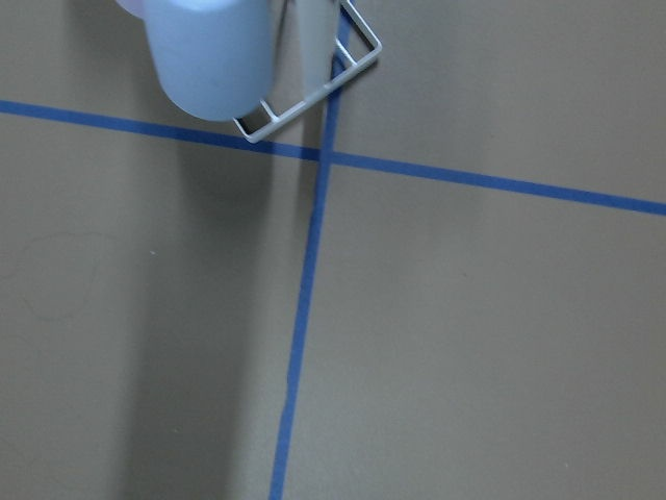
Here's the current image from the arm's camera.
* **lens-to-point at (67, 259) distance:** 38.3 centimetres.
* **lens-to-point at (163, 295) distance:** 38.5 centimetres.
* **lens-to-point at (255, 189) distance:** 39.2 centimetres.
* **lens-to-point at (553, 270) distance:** 39.8 centimetres.
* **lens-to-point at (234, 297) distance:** 38.7 centimetres.
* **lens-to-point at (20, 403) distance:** 37.7 centimetres.
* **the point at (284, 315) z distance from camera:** 38.8 centimetres.
